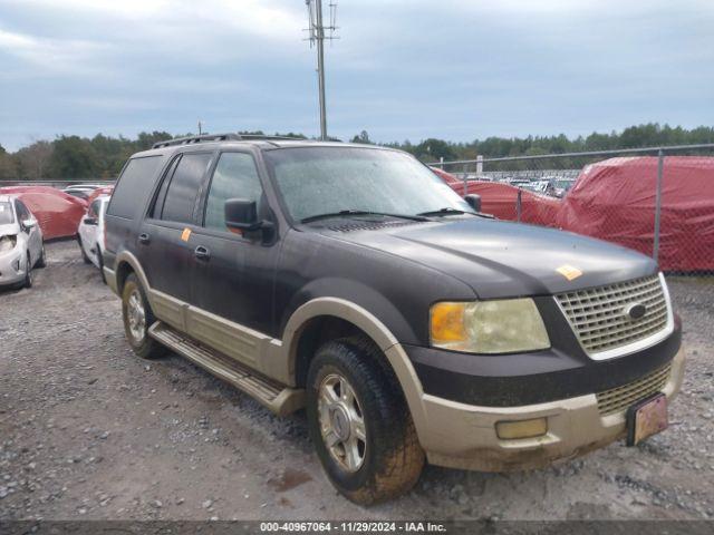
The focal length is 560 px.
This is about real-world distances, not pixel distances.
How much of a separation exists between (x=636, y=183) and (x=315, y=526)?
725 centimetres

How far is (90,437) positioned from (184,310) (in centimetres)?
106

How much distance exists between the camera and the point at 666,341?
111 inches

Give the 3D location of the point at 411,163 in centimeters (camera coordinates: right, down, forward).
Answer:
(42, -81, 438)

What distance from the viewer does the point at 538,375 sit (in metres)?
2.32

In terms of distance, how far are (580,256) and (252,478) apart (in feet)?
7.13

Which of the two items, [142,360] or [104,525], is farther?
[142,360]

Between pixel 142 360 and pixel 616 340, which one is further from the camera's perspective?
pixel 142 360

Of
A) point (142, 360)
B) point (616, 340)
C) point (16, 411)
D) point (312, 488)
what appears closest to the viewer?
point (616, 340)

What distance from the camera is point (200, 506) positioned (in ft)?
9.78

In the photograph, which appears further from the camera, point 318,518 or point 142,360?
point 142,360

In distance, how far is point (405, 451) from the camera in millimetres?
2666

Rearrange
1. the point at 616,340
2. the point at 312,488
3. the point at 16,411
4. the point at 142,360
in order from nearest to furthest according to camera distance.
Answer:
the point at 616,340 → the point at 312,488 → the point at 16,411 → the point at 142,360

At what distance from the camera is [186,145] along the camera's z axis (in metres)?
4.74

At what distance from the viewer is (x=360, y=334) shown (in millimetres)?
2904

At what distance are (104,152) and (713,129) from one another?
2849 inches

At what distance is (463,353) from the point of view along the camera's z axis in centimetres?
236

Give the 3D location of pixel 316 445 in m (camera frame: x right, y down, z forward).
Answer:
(-0.23, 0.99, 3.13)

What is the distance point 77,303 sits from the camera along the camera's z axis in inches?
327

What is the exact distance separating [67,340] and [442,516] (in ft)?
16.3

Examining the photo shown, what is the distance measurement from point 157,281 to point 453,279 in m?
3.07

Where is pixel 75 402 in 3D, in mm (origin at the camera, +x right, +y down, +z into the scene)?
(-2208, 1062, 4414)

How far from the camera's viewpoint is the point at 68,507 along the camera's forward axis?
9.86 ft
